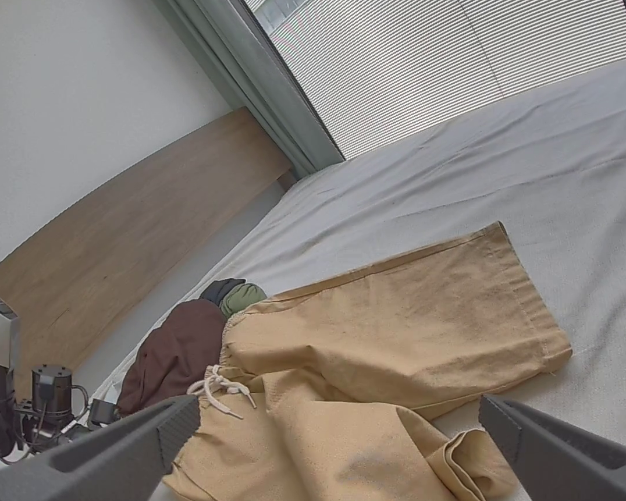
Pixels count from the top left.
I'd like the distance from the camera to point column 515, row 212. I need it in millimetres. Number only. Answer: 366
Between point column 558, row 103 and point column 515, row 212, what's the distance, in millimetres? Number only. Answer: 487
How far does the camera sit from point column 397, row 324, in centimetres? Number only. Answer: 34.4
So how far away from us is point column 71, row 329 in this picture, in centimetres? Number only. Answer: 77.4
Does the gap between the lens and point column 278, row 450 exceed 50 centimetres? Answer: no
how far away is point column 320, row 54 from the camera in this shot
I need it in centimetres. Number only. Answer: 119.5
